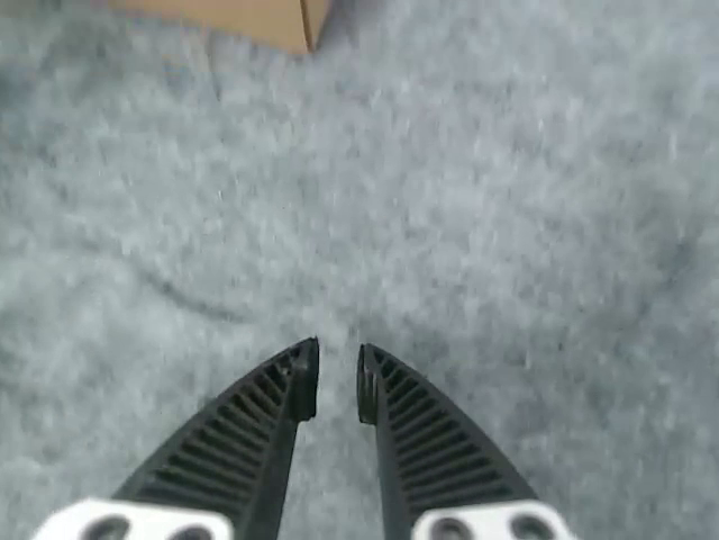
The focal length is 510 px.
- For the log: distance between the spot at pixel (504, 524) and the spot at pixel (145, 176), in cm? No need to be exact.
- Roughly 16 centimeters in a straight line.
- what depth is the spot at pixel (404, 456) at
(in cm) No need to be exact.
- Somewhere near 9 centimeters.
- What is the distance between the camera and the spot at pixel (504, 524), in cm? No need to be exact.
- The camera is 7 centimeters from the spot at pixel (504, 524).
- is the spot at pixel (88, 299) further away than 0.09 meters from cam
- yes
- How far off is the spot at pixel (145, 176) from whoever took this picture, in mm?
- 176 millimeters from the camera.
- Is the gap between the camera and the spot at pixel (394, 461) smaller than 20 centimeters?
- yes
